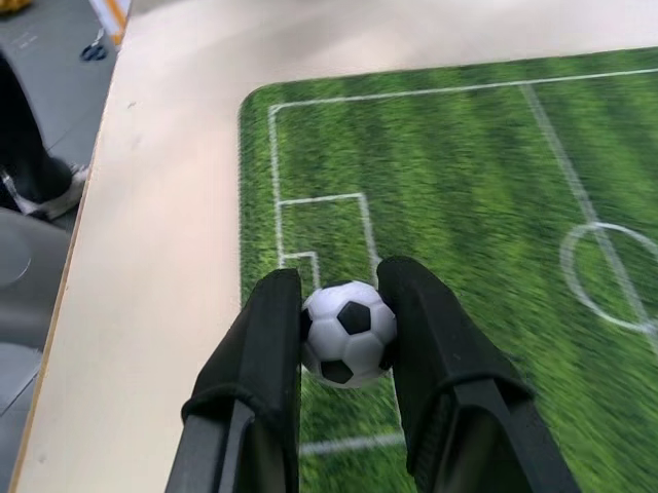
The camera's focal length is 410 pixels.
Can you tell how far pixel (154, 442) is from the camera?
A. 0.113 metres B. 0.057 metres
A. 0.113 metres
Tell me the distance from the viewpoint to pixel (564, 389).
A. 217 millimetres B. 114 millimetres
B. 114 millimetres
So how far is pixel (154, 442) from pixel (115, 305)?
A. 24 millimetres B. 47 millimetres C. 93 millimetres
B. 47 millimetres
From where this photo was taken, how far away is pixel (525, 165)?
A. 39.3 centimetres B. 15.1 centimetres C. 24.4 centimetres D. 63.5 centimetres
B. 15.1 centimetres
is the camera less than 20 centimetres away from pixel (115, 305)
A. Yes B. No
A. Yes
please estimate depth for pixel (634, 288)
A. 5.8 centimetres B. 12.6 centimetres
B. 12.6 centimetres
